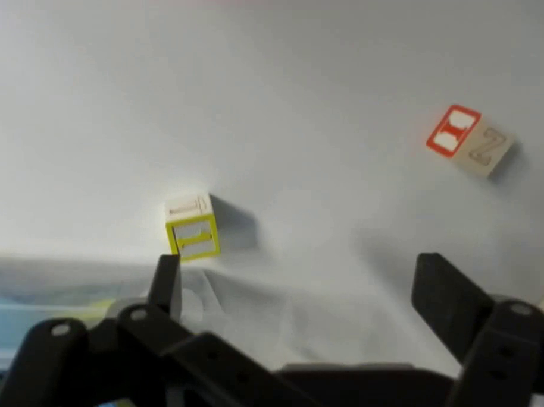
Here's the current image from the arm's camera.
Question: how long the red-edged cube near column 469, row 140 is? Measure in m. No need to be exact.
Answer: About 0.04 m

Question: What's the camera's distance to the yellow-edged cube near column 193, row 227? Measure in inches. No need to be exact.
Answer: About 10 in

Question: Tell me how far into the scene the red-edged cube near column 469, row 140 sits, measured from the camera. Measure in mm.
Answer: About 260 mm

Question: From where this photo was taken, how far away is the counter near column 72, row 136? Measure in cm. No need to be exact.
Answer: About 26 cm

